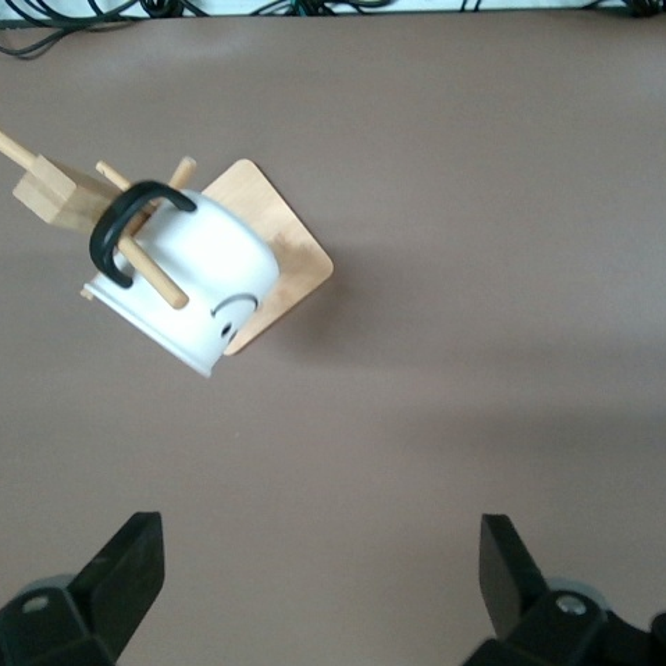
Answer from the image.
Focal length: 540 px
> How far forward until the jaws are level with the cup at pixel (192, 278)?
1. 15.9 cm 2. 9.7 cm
1
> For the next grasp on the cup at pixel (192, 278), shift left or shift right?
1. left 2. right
1
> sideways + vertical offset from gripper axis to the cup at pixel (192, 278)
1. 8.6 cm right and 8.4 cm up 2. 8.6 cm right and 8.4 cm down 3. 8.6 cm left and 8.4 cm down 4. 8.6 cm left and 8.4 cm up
4
